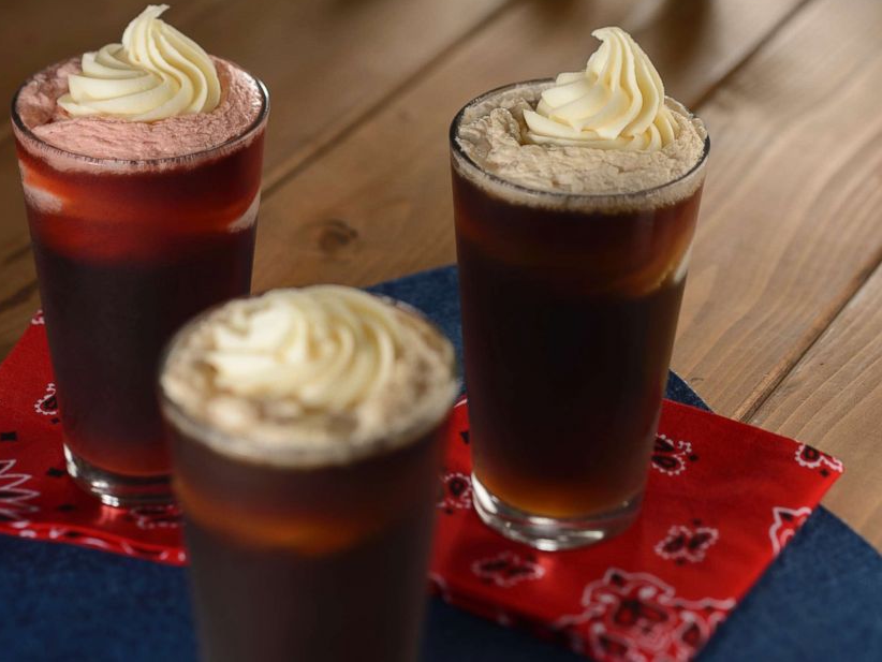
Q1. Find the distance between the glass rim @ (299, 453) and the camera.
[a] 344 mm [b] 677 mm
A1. b

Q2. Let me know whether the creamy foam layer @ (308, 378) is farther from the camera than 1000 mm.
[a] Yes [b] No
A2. b

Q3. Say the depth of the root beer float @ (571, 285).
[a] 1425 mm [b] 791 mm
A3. b

